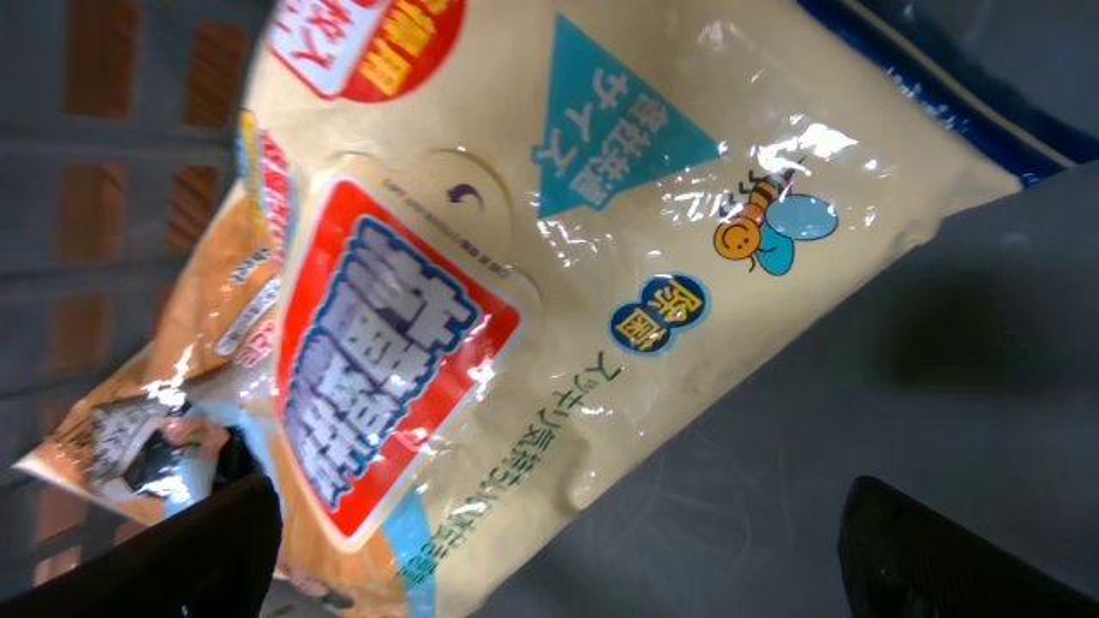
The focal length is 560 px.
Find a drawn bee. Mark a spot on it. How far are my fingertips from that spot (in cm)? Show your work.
Where the fingertips would meet: at (546, 507), depth ~ 9.5 cm
Drawn bee: at (780, 217), depth ~ 9.0 cm
Forward = object depth - fingertip depth = 9.0 - 9.5 = -0.5 cm
Right of the fingertips ~ 3.8 cm
Down from the fingertips ~ -4.9 cm
Total distance = sqrt(forward**2 + right**2 + down**2) = sqrt((-0.5)**2 + 3.8**2 + (-4.9)**2) = 6.2 cm
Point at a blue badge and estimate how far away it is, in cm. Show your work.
Location: (624, 139)
Edge pixels: (539, 205), (642, 81)
Apparent size = sqrt((642 - 539)**2 + (205 - 81)**2) = 161 px
Physical size ~ 2.6 cm
Depth = focal length * physical size / apparent size = 560 * 2.6 / 161 = 9.0 cm
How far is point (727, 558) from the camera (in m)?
0.138
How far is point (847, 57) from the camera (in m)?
0.083
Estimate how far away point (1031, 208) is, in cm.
9.4
